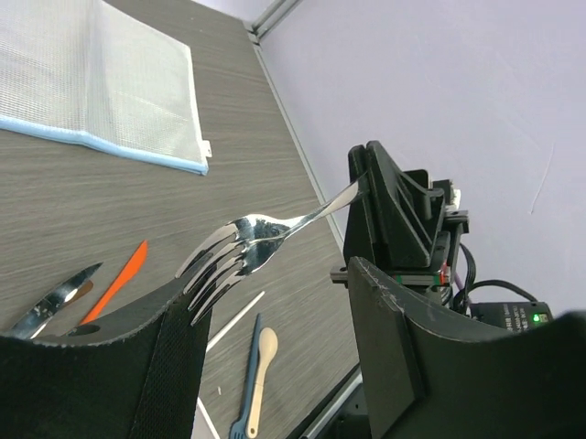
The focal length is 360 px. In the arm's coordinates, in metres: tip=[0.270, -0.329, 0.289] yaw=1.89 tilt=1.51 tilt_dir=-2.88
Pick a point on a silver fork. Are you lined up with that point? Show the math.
Silver fork: at (257, 233)
Spot straight below the gripper: (65, 371)
Gap right in the image ≈ -0.018 m, after correcting for the viewing angle (in raw pixels, the point is right of the landing spot)
Gap up in the image ≈ 0.006 m
Image right, in the arm's axes = (cos(yaw), sin(yaw)) = (cos(1.89), sin(1.89)) = (-0.314, 0.949)
Image up, in the arm's axes = (-sin(yaw), cos(yaw)) = (-0.949, -0.314)
Move = gap right × image right + gap up × image up = -0.018 × (-0.314, 0.949) + 0.006 × (-0.949, -0.314) = (0.000, -0.019) m
New position = tip + move = (0.270, -0.329) + (0.000, -0.019) = (0.270, -0.348) m
Length of the move = √(0.000² + (-0.019)²) = 0.019 m
Lined up (within 0.02 m)? 0.019 < 0.02, so yes
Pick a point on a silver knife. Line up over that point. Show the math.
Silver knife: at (33, 322)
Spot straight below the gripper: (65, 371)
Gap right in the image ≈ -0.038 m
Gap up in the image ≈ 0.031 m
Image right, in the arm's axes = (cos(yaw), sin(yaw)) = (cos(1.89), sin(1.89)) = (-0.314, 0.949)
Image up, in the arm's axes = (-sin(yaw), cos(yaw)) = (-0.949, -0.314)
Move = gap right × image right + gap up × image up = -0.038 × (-0.314, 0.949) + 0.031 × (-0.949, -0.314) = (-0.017, -0.046) m
New position = tip + move = (0.270, -0.329) + (-0.017, -0.046) = (0.253, -0.375) m
Length of the move = √((-0.017)² + (-0.046)²) = 0.049 m
Already lined up (within 0.02 m)? 0.049 ≥ 0.02, so no
